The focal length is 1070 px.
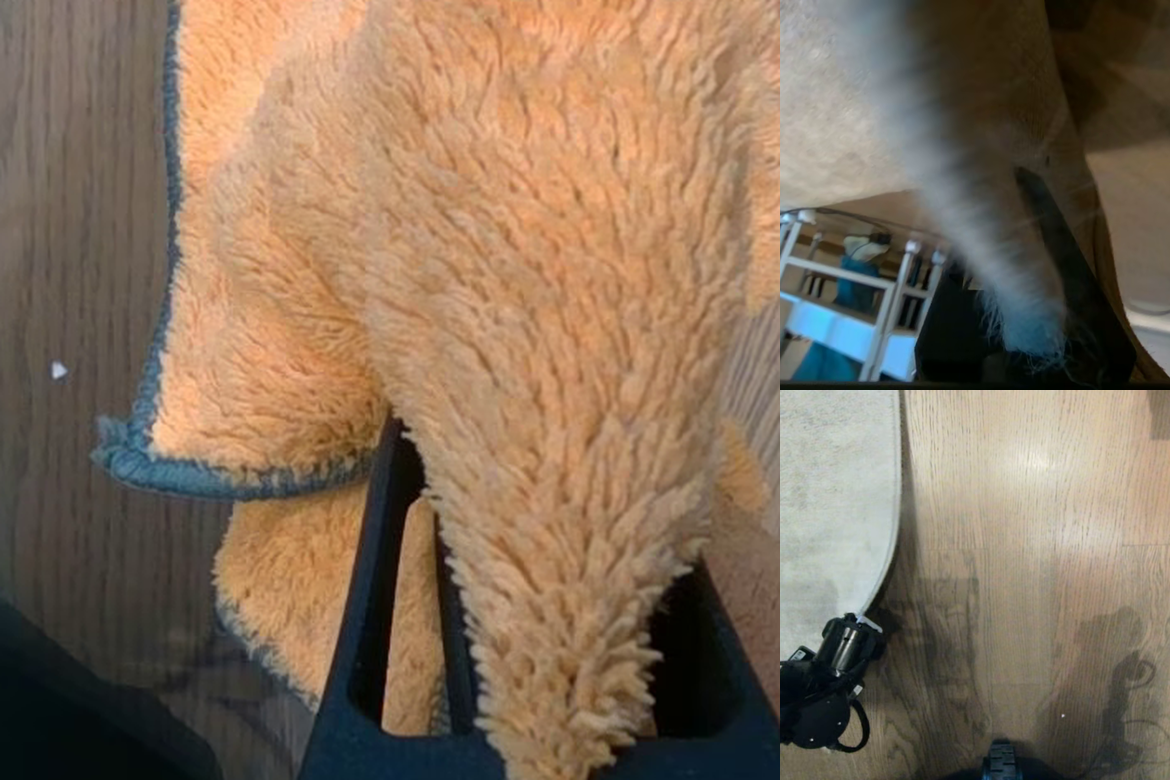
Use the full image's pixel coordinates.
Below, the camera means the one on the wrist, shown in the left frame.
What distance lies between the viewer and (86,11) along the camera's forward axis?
382 millimetres

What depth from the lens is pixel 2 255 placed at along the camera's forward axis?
427mm

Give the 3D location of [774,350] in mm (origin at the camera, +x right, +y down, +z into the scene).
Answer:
(147, -15, 397)

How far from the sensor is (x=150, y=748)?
523 mm

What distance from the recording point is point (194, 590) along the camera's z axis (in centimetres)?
48.8

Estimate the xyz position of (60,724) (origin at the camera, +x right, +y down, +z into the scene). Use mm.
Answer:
(-153, 156, 488)

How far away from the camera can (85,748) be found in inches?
19.07

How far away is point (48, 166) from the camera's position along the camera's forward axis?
0.409 m

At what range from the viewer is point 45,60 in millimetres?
393

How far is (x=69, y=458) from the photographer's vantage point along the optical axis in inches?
18.36
